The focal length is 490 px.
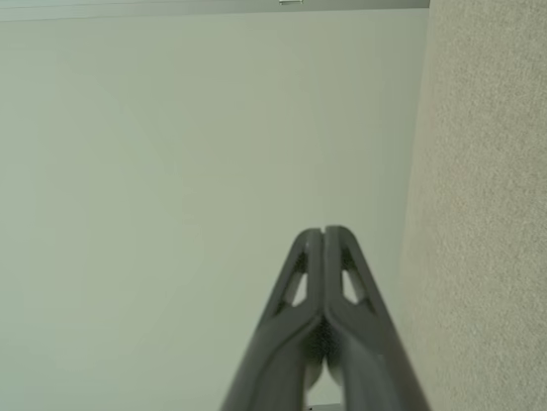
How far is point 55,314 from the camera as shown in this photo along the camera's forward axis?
1078 mm

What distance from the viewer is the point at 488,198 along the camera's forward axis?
292 millimetres

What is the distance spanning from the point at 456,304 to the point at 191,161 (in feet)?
2.018

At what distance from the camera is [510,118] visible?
0.260m

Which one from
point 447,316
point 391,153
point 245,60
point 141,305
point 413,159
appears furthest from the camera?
point 141,305

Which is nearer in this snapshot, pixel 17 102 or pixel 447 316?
pixel 447 316

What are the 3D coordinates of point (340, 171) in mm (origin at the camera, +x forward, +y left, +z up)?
(885, -126, 60)

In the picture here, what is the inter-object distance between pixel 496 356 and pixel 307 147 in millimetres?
606

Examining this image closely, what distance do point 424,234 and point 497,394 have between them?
16.9cm

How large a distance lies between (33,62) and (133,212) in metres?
0.303

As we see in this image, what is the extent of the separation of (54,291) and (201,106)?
525mm

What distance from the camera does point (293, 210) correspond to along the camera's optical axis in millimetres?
932

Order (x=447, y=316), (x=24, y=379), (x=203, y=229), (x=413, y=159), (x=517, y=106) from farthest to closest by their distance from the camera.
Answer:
(x=24, y=379), (x=203, y=229), (x=413, y=159), (x=447, y=316), (x=517, y=106)

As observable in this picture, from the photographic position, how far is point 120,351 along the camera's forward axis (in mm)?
1136

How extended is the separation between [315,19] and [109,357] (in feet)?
2.844

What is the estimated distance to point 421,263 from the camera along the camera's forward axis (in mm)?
456

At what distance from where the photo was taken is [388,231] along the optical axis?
954 mm

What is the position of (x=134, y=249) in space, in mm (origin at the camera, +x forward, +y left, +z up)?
(987, 271, -87)

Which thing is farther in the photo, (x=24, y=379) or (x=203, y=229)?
(x=24, y=379)

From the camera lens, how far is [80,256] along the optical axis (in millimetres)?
997

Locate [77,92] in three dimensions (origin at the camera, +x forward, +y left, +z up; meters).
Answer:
(0.821, 0.318, 0.184)

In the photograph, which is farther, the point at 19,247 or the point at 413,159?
the point at 19,247

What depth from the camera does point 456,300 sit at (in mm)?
357
